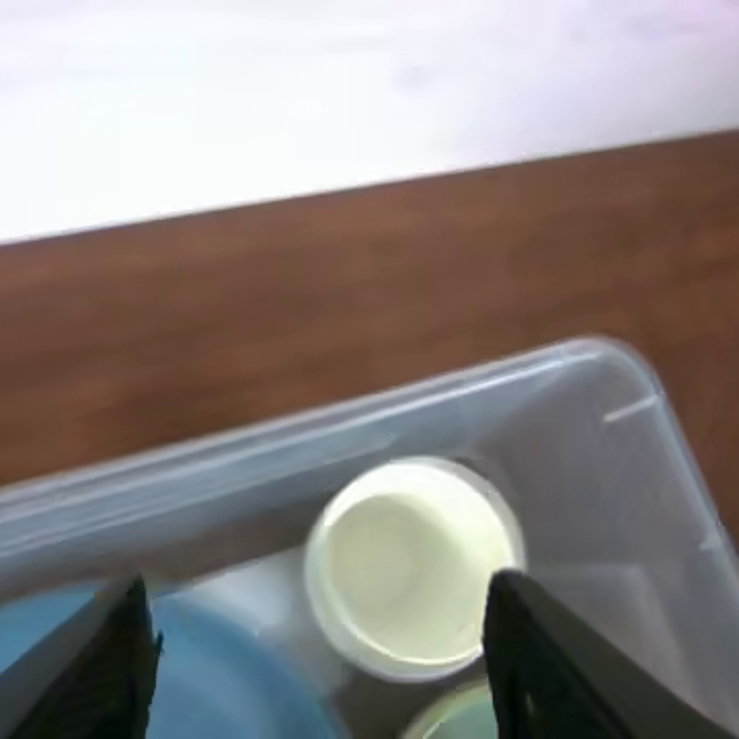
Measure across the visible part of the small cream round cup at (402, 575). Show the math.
Actual size ≈ 8.2 cm
Endpoints: (357, 667), (459, 464)
Size in the image = √((459 - 357)² + (667 - 464)²) = 227 px
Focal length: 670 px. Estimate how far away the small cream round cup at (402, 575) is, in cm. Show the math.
Distance = focal length · actual size / size in the image = 670 · 8.2 / 227 = 24.2 cm
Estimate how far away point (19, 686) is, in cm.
6.3
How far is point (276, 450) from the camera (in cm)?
23.8
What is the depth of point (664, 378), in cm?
42.2
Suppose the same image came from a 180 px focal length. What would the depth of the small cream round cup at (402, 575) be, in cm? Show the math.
Distance = focal length · actual size / size in the image = 180 · 8.2 / 227 = 6.5 cm
